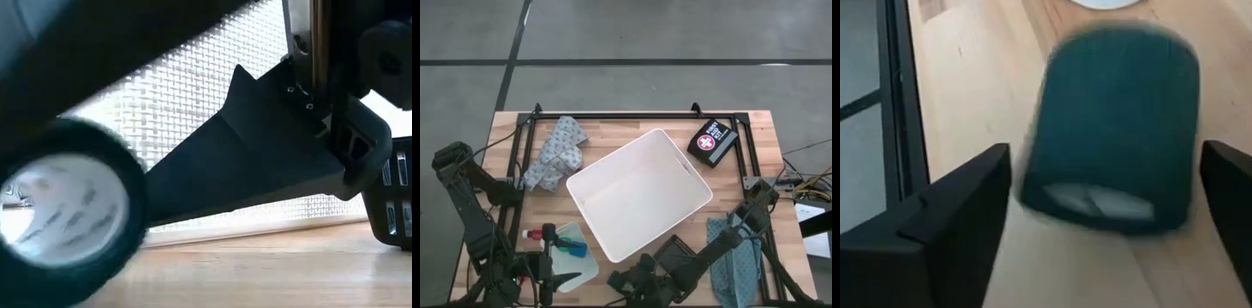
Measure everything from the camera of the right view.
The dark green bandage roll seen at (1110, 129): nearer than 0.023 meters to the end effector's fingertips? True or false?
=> true
